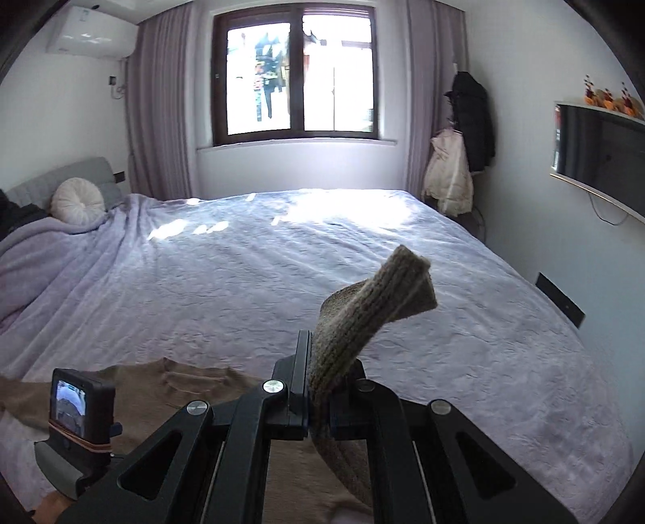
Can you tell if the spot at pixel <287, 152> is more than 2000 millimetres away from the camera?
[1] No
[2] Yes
1
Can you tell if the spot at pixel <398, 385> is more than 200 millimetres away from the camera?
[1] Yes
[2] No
1
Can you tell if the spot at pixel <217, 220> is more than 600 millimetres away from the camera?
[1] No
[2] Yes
2
